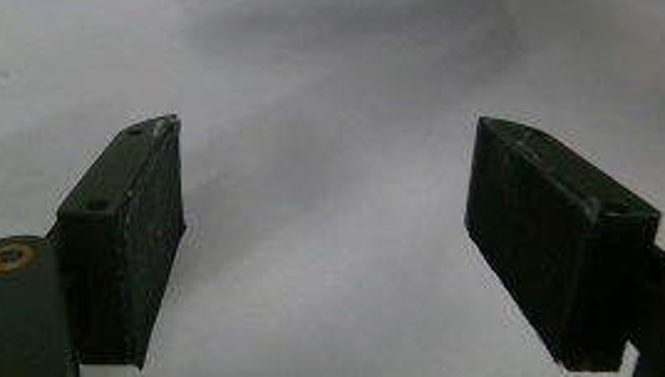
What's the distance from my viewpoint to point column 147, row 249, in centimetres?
about 7.5 centimetres
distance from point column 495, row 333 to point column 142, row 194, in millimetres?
about 113 millimetres
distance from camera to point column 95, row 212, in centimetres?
about 6.3 centimetres
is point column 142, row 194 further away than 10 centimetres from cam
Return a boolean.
false
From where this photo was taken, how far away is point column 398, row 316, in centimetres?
about 14.2 centimetres
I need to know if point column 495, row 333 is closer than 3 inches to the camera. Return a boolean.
false
